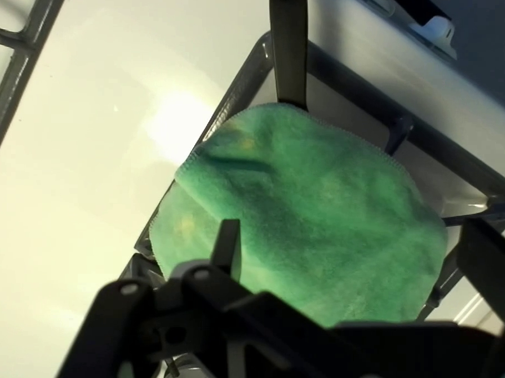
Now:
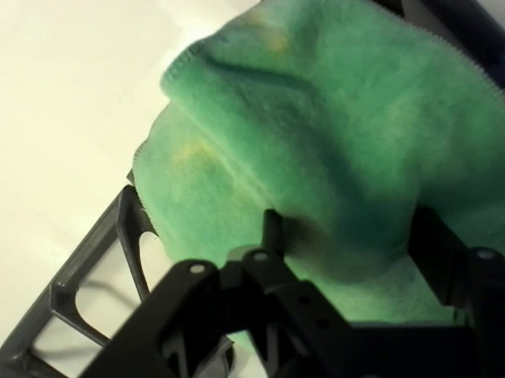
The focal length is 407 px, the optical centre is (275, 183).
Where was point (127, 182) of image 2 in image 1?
[135, 250]
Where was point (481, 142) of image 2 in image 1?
[368, 197]
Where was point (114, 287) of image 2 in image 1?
hidden
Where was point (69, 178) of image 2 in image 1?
[87, 255]
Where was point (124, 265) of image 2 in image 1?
hidden
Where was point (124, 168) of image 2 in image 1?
[132, 241]
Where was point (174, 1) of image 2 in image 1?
[155, 113]
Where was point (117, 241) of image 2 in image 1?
hidden
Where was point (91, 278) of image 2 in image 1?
hidden
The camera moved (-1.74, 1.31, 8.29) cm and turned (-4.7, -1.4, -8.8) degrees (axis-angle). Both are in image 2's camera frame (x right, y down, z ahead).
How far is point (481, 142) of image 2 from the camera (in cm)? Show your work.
In image 1: (368, 197)
Lens distortion: small
Without the rotation = (368, 197) rotated by (4.7, 1.4, 8.8) degrees = (378, 179)
Shift in x = 378 - 481 = -103 px
Pixels from centre = 378 - 275 = 103 px
Depth = (focal length × move right - pixels from centre × move ahead) / shift = (407 × (-1.74) - 103 × 8.29) / (-103) = (-708.18 - 853.87) / (-103) = -1562.05 / (-103) = 15.2 cm
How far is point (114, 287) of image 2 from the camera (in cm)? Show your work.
In image 1: hidden, so can't triangulate
Depth ≈ 35.5 cm
